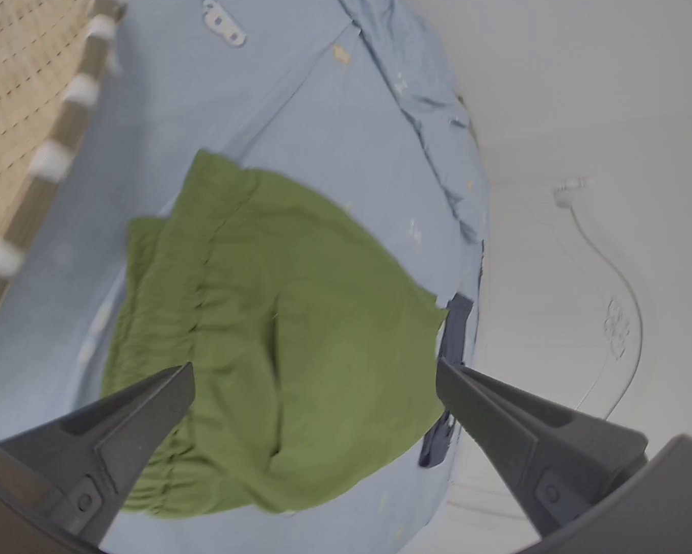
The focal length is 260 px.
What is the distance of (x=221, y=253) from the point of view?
0.467 feet

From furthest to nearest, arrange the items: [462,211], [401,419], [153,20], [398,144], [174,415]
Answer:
[462,211] > [398,144] > [401,419] > [153,20] > [174,415]

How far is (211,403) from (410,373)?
0.315 metres

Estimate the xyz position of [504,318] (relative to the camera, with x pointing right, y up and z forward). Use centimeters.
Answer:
(63.3, -17.7, 99.7)

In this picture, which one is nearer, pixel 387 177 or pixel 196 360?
pixel 196 360

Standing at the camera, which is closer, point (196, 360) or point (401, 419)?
point (196, 360)

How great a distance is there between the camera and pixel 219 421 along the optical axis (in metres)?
0.123

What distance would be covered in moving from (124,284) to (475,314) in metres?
1.073

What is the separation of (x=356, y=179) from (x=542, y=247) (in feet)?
3.627

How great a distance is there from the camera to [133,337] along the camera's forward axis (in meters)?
0.098

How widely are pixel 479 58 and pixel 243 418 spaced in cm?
168.7

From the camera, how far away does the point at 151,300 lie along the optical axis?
0.105 m

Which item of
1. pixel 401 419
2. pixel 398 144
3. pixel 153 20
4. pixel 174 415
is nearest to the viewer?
pixel 174 415

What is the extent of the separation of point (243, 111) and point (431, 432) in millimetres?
656

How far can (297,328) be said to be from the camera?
0.188 metres

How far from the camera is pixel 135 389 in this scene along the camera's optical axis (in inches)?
2.46

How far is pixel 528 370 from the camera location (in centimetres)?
86.6

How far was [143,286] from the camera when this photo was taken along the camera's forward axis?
10.3 centimetres

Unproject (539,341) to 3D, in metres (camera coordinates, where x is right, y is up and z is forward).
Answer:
(0.727, -0.259, 0.884)

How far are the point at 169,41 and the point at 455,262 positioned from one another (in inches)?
29.05

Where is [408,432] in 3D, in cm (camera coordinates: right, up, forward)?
(9.1, -22.2, 35.5)

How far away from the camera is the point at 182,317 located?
11.7 centimetres

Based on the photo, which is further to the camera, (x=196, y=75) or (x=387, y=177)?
(x=387, y=177)
